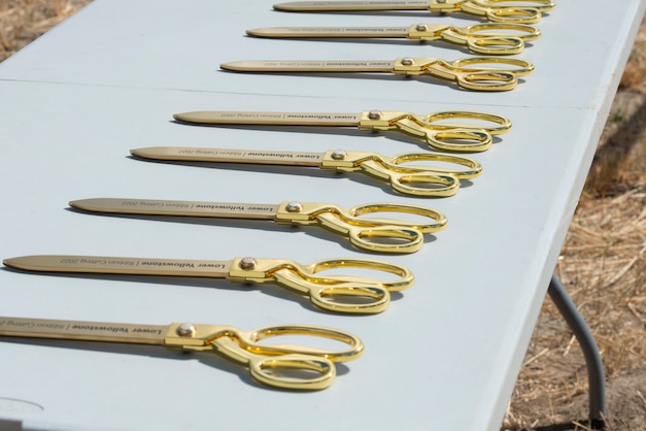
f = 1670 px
Question: Report the depth value at the scissor handle at (343,285). Report lengths in feet. A rough figure will do. Answer in JSON.
Answer: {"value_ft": 5}

Question: Between the spot at pixel (305,92) and the spot at pixel (504,325), what's the distance, in feet? A rough figure will do. Answer in JSON.
Answer: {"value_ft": 2}

Question: how far away is the scissor blade at (52,328) from the camera in this shot
Report lengths in feet. A rough figure will do. Answer in JSON.
Answer: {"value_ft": 5}

Question: Check whether the distance from the camera to the gold scissors at (189,337) exceeds 3.1ft. Answer in JSON.
Answer: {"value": true}

Question: Give me the range from the camera to the spot at pixel (251,189). Report lengths in feet. A rough figure will do. Answer in JSON.
Answer: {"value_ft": 6}

Question: When you look at this photo, can you tell me which of the two, the spot at pixel (305,92) or the spot at pixel (504,325), is positioned farther away from the camera that took it? Answer in JSON.
Answer: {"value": "spot at pixel (305,92)"}

Question: Find the depth of the spot at pixel (360,37). Report lengths in feet. A rough figure will do. Answer in JSON.
Answer: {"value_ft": 7}

